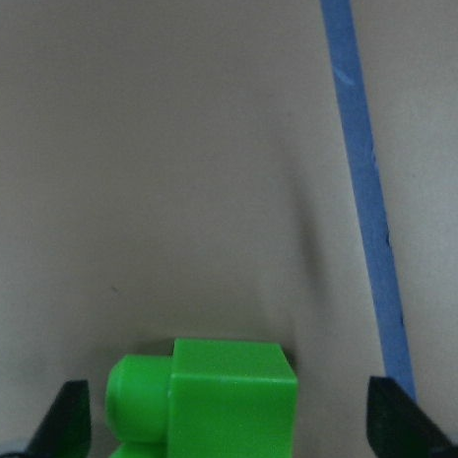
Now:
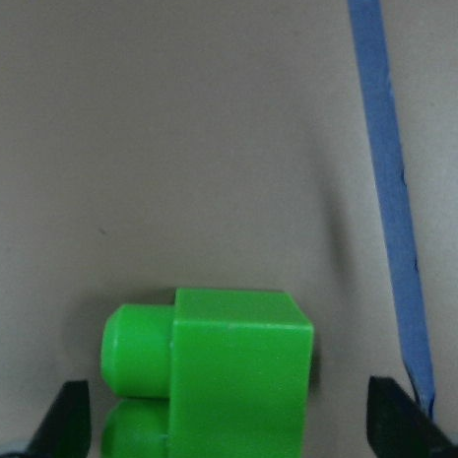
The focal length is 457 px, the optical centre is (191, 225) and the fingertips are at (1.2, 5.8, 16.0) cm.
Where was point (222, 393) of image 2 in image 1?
[216, 441]
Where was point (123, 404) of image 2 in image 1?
[125, 447]
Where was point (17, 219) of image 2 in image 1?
[34, 274]
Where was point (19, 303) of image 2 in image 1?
[34, 353]
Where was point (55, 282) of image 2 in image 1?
[66, 332]
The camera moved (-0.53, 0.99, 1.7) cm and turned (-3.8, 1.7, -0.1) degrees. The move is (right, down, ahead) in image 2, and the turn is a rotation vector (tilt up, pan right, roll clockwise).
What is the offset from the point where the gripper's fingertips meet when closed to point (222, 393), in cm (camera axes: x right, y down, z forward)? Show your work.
Match in image 1: (216, 441)
Lens distortion: small
Without the rotation = (216, 441) rotated by (3.8, -1.7, 0.1) degrees = (202, 405)
Disparity in x = 202 - 222 = -20 px
Pixels from centre = 202 - 191 = 11 px
Depth = (focal length * move right - pixels from centre * move ahead) / disparity = (457 * (-0.53) - 11 * 1.7) / (-20) = (-242.21 - 18.7) / (-20) = -260.91 / (-20) = 13.0 cm
Right of the camera = (x - centre x) * depth / focal length = (222 - 191) * 13.0 / 457 = 0.9 cm
Down from the camera = (y - centre y) * depth / focal length = (393 - 225) * 13.0 / 457 = 4.8 cm
From the fingertips = (right, down, depth) - fingertips = (0.9, 4.8, 13.0) - (1.2, 5.8, 16.0) = (-0.3, -1.0, -3.0) cm
If I closed now, would that point be between the fingertips? maybe
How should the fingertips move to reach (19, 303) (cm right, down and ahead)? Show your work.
Match in image 1: (34, 353)
Lens distortion: small
Without the rotation = (34, 353) rotated by (3.8, -1.7, 0.1) degrees = (21, 322)
Disparity in y = 322 - 303 = 19 px
Pixels from centre = 322 - 225 = 97 px
Depth = (focal length * move down - pixels from centre * move ahead) / disparity = (457 * 0.99 - 97 * 1.7) / 19 = (452.43 - 164.9) / 19 = 287.53 / 19 = 15.1 cm
Right of the camera = (x - centre x) * depth / focal length = (19 - 191) * 15.1 / 457 = -5.7 cm
Down from the camera = (y - centre y) * depth / focal length = (303 - 225) * 15.1 / 457 = 2.6 cm
From the fingertips = (right, down, depth) - fingertips = (-5.7, 2.6, 15.1) - (1.2, 5.8, 16.0) = (-6.9, -3.2, -0.9) cm
If I closed now, would that point be between the fingertips? no
